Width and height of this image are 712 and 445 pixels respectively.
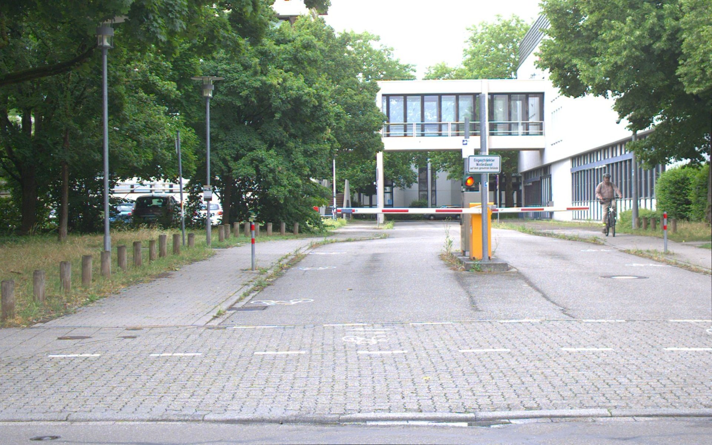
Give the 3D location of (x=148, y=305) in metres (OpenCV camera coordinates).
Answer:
(-2.78, 1.17, 17.19)

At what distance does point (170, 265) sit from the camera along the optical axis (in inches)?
957

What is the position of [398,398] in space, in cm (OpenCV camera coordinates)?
(35, 142, 1006)

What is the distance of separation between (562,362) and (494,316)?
3670 millimetres

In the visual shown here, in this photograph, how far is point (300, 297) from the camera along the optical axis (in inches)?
732

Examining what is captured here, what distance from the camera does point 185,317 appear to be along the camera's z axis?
1588cm

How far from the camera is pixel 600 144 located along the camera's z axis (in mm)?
68867

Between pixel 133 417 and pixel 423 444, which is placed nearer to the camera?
pixel 423 444

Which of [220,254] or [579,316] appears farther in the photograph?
[220,254]

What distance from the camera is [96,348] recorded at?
42.9 feet

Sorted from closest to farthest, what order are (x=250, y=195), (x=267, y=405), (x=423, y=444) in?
(x=423, y=444)
(x=267, y=405)
(x=250, y=195)

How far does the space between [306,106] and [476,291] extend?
2679 centimetres

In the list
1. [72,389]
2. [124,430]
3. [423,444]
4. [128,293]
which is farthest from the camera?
[128,293]

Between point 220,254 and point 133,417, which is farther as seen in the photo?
point 220,254

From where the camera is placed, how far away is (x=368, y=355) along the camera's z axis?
40.8 ft

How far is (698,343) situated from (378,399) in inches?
174

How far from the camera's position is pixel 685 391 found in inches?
405

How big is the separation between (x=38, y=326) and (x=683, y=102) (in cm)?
2646

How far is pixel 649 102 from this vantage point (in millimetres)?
34239

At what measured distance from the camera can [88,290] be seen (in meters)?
18.2

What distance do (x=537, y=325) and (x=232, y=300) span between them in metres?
5.07

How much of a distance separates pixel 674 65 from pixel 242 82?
13.8m

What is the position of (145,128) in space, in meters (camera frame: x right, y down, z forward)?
(-5.72, -2.44, 34.91)
